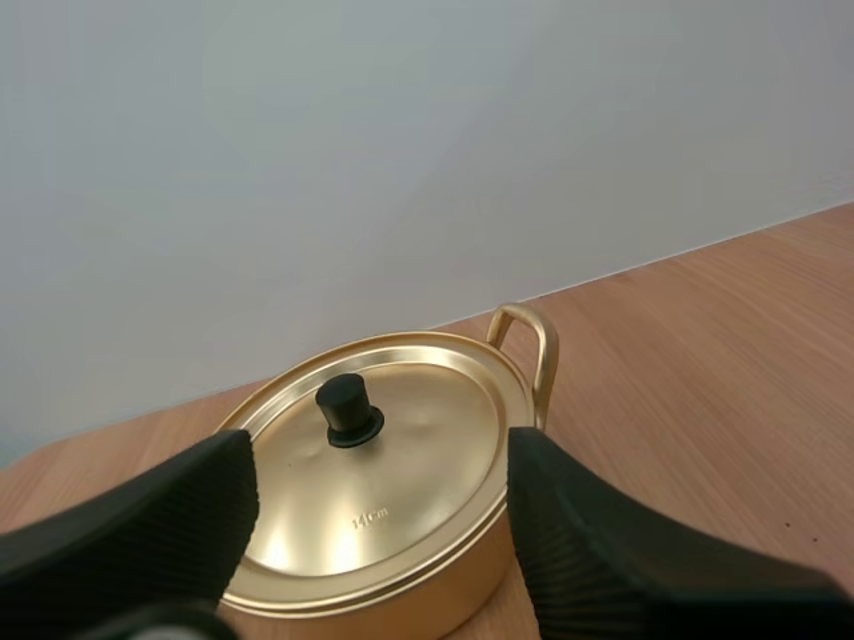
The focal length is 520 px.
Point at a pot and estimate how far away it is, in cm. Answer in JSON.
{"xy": [449, 606], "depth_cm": 20.2}
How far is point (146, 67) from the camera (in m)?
0.328
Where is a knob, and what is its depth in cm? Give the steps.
Position in the image: (348, 411)
Endpoints: (331, 378), (363, 443)
Size in the image = sqrt((363 - 331)^2 + (443 - 378)^2) = 72 px
Physical size ≈ 3.2 cm
Depth = focal length * physical size / size in the image = 520 * 3.2 / 72 = 23.1 cm
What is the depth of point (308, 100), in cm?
35.2
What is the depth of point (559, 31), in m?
0.353
